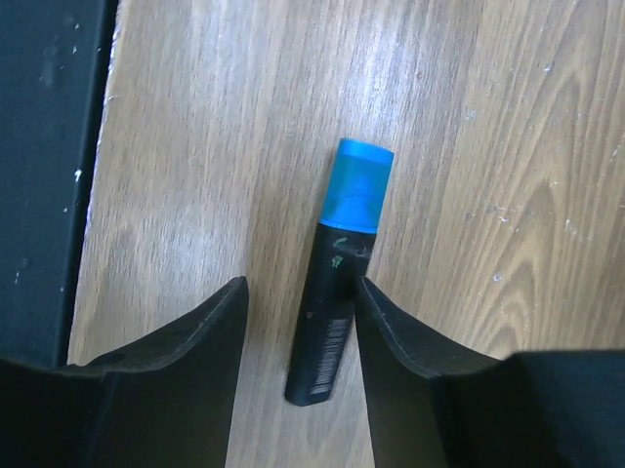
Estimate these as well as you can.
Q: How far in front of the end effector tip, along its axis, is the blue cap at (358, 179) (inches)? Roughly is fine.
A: 1 in
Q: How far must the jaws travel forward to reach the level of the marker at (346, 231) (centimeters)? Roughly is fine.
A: 1 cm
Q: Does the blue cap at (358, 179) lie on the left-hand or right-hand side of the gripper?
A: right
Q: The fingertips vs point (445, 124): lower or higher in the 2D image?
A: lower
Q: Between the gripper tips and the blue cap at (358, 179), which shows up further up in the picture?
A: the blue cap at (358, 179)
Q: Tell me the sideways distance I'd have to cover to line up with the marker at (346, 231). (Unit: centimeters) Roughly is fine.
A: right by 2 cm
